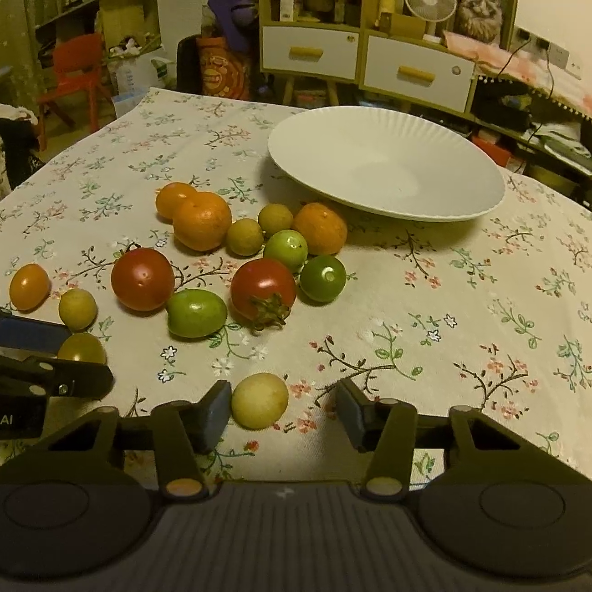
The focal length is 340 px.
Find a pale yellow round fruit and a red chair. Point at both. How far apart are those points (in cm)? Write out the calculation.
Pale yellow round fruit: at (260, 401), depth: about 12.2 cm
Red chair: at (74, 77), depth: about 90.0 cm
Offset in the image plane: about 125.6 cm
Depth offset = 90.0 - 12.2 = 77.8 cm
Straight-line distance = sqrt(offset in the image plane^2 + depth offset^2) = sqrt(125.6^2 + 77.8^2) = 147.7 cm
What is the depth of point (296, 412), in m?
0.130
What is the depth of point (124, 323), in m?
0.158
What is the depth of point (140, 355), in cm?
14.7
